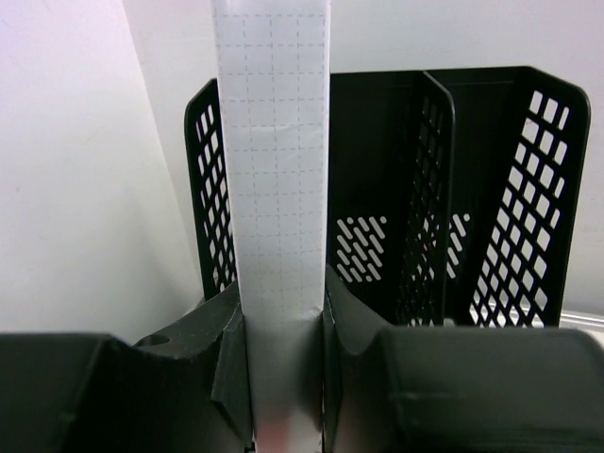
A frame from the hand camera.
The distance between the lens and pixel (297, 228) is 8.6 centimeters.
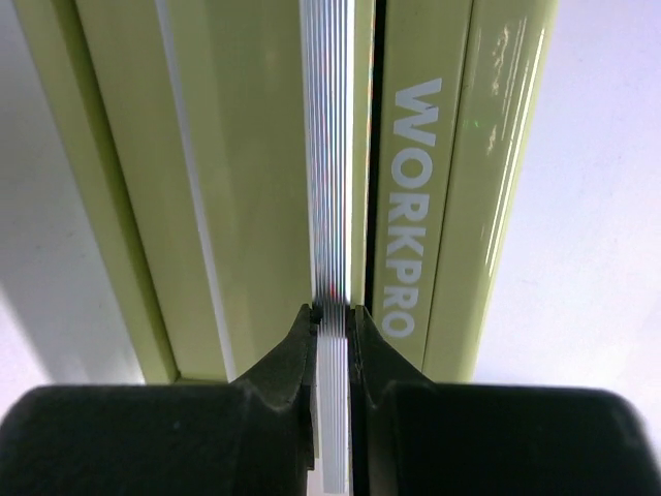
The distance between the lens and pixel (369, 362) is 9.2 centimeters.
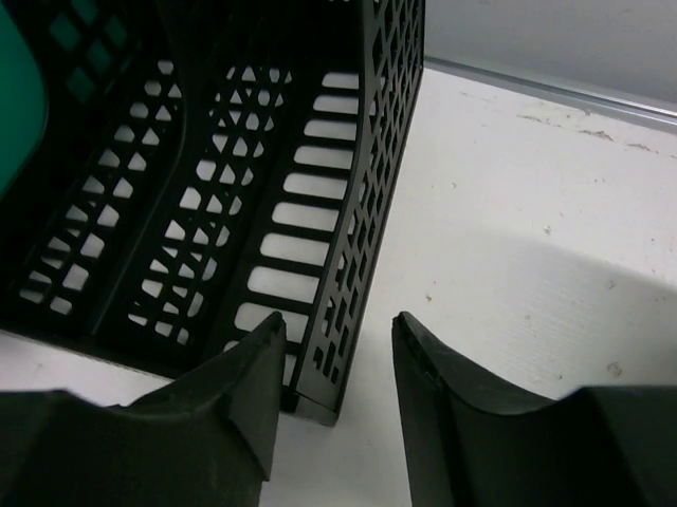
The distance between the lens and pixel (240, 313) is 24.3 centimeters.
